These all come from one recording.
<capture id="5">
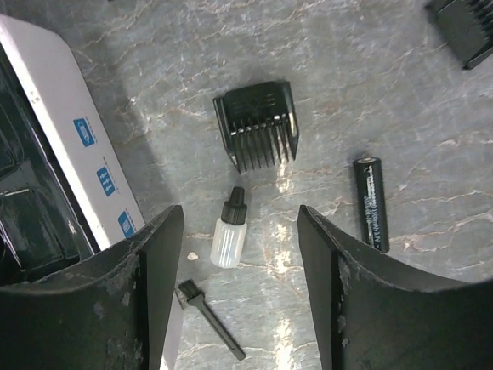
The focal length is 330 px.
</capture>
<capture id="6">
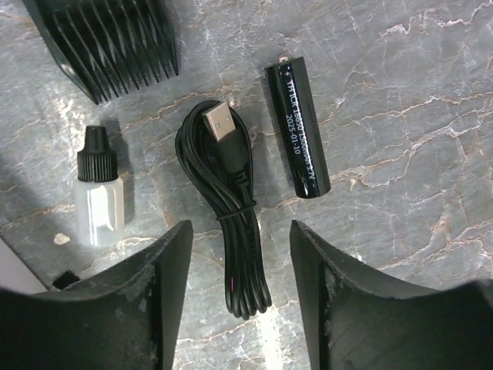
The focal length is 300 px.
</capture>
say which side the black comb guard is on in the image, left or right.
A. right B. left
B
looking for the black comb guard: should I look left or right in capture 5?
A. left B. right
B
